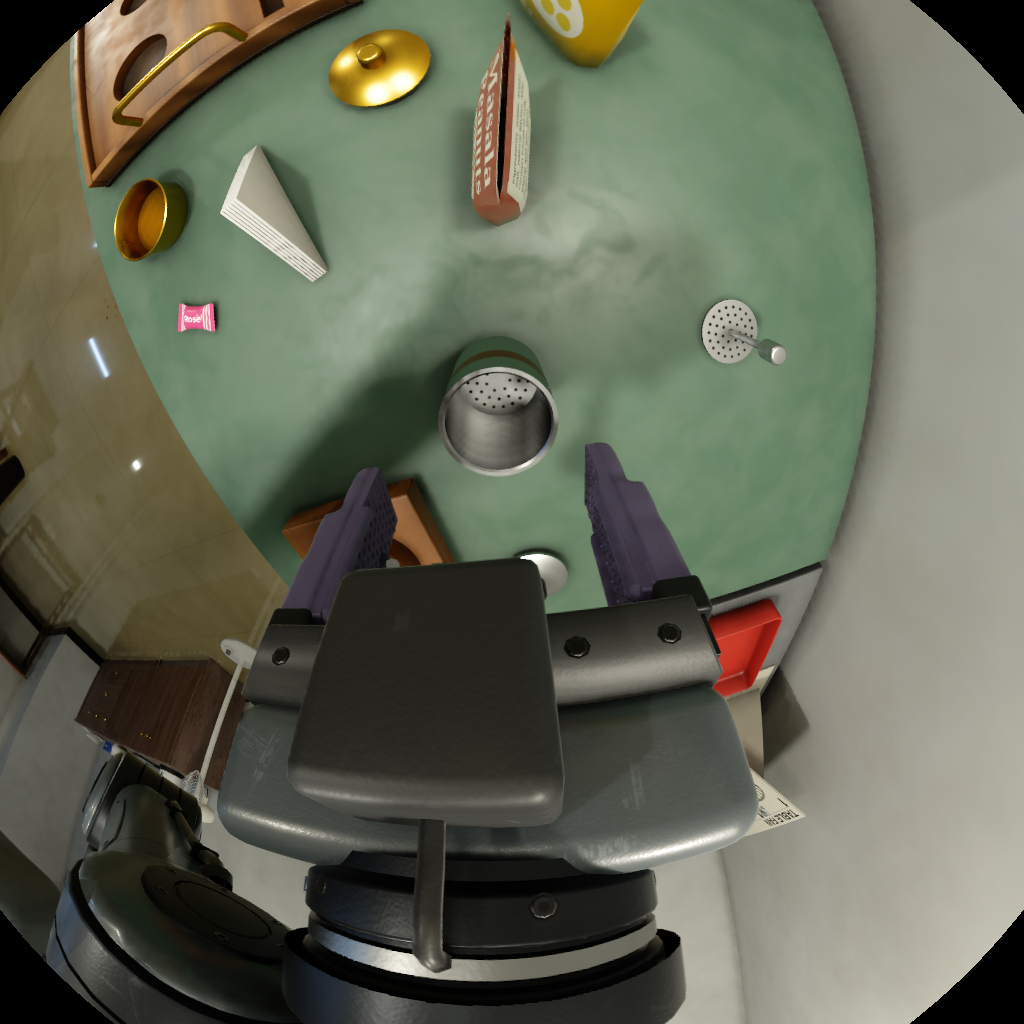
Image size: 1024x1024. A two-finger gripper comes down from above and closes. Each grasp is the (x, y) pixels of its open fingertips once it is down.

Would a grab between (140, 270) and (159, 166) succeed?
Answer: Yes

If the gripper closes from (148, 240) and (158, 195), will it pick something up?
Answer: No

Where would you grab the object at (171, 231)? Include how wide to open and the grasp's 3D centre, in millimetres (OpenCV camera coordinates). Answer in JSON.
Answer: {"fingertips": [[155, 270], [172, 165]], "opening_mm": 81, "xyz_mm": [-246, -207, 136]}

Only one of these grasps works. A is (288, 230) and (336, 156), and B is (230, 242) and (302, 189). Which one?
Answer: B

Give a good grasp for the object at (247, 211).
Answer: [[229, 236], [293, 177]]

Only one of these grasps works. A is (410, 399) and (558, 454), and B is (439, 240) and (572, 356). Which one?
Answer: A

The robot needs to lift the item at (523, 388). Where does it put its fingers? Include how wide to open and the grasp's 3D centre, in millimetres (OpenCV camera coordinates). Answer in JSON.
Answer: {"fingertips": [[425, 403], [570, 401]], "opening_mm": 78, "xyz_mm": [-7, -59, 201]}

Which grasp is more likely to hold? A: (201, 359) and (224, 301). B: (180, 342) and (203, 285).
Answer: B

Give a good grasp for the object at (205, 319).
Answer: [[197, 344], [198, 290]]

